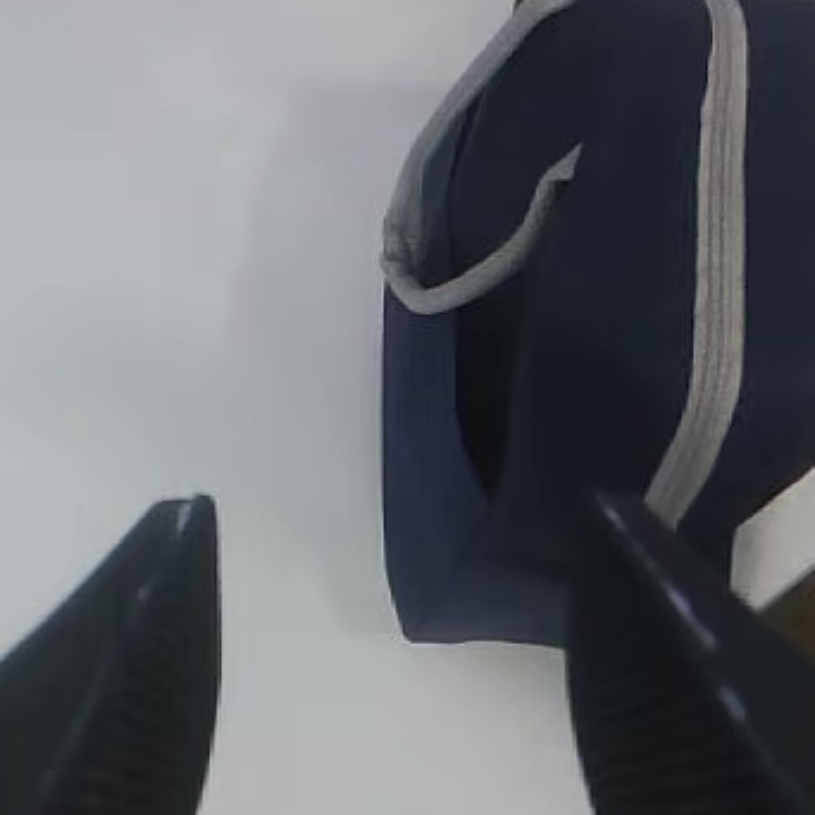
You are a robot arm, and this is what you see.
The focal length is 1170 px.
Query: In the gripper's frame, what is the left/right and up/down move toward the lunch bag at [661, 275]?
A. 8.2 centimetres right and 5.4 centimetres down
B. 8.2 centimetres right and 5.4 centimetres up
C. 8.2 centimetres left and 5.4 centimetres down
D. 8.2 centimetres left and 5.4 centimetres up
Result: A. 8.2 centimetres right and 5.4 centimetres down
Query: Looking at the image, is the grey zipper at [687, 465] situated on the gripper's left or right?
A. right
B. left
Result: A. right
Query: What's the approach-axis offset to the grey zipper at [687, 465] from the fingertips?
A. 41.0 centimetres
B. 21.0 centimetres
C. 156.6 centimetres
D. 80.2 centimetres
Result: B. 21.0 centimetres
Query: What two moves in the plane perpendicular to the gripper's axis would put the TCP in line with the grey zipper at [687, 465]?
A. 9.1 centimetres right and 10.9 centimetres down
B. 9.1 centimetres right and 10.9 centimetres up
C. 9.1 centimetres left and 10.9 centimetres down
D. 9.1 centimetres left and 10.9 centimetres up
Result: A. 9.1 centimetres right and 10.9 centimetres down
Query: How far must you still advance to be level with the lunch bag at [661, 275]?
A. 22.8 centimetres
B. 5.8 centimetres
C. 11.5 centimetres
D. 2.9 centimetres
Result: A. 22.8 centimetres
